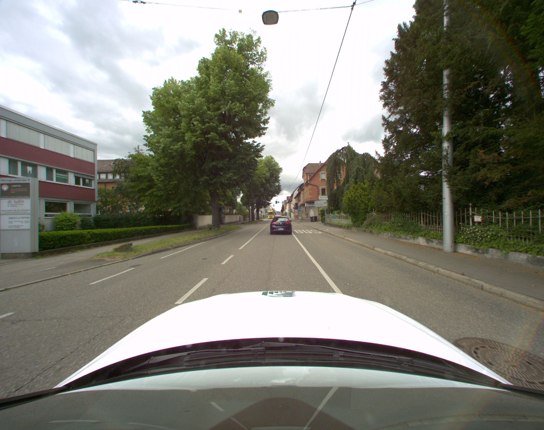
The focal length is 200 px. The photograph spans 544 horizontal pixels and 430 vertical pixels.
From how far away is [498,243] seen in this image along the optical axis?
5719 millimetres

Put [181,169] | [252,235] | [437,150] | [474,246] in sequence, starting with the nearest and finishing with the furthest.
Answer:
[474,246]
[437,150]
[252,235]
[181,169]

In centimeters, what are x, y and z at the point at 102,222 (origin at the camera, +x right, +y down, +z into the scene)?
(-2047, 103, 2404)

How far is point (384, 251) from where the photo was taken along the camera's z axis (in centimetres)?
808

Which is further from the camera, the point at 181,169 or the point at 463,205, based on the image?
the point at 181,169

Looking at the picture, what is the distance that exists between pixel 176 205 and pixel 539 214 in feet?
74.9

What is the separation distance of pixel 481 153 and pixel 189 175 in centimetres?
1775

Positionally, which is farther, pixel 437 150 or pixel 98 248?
pixel 98 248

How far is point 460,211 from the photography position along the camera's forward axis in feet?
23.3

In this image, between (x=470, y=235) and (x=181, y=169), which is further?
(x=181, y=169)

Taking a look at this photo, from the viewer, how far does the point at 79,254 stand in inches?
359

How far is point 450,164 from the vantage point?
6928mm

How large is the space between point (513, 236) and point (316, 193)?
34.3m

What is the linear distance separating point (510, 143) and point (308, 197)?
36.7 meters

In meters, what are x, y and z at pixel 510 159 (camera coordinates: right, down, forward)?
(7.26, -1.67, 6.31)

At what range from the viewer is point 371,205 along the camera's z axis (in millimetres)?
13814

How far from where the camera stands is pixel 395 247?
8.29 metres

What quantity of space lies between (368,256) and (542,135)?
496 centimetres

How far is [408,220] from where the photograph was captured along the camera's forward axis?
32.2 ft

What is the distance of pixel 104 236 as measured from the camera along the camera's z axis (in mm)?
11584

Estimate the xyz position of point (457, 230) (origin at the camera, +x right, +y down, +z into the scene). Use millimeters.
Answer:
(6423, 568, 7181)

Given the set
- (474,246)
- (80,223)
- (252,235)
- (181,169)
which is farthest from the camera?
(80,223)

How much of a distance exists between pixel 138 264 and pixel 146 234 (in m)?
9.41
